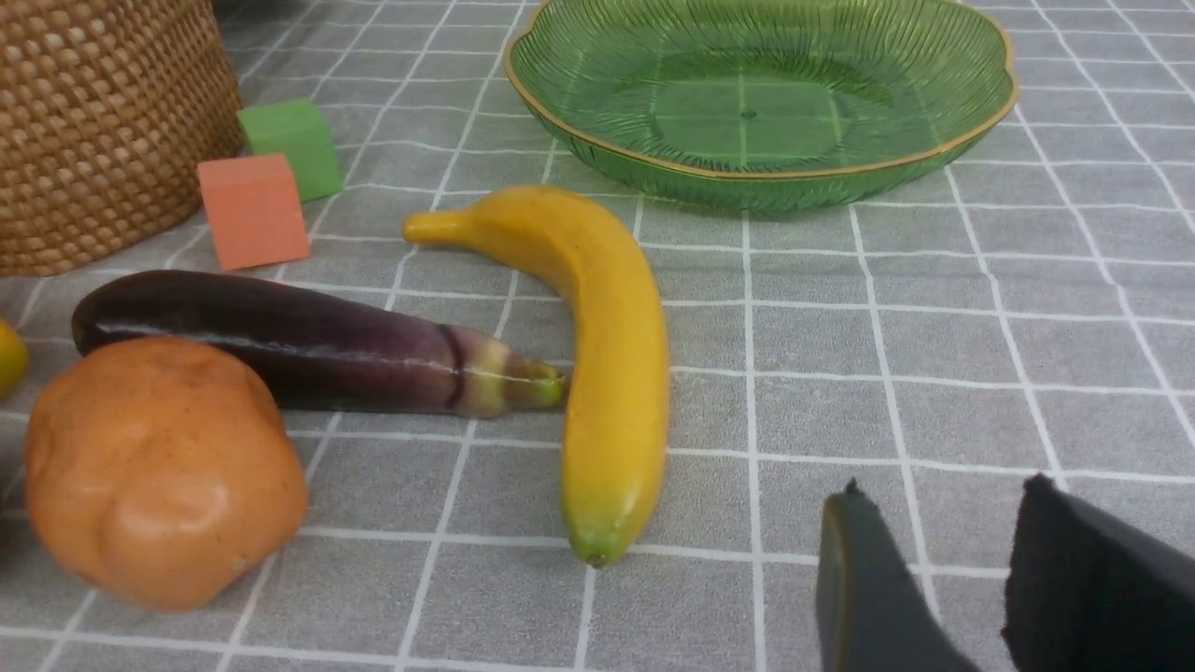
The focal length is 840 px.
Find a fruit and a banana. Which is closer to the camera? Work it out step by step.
Fruit: at (342, 356), depth ≈ 27.9 cm
Banana: at (537, 227), depth ≈ 32.8 cm
Compare the depths: 27.9 < 32.8
Closer: fruit
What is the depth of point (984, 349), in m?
0.315
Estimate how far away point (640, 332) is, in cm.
27.2
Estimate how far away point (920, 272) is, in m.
0.351
